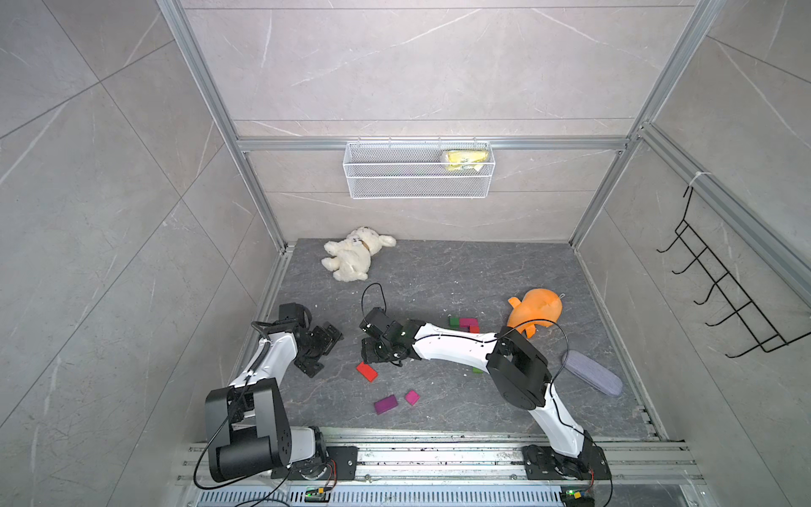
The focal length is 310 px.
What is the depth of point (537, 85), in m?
0.829
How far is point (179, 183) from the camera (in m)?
0.740
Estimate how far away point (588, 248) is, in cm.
121.6
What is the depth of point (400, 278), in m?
1.127
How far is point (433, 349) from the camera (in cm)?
62.2
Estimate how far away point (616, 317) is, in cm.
106.7
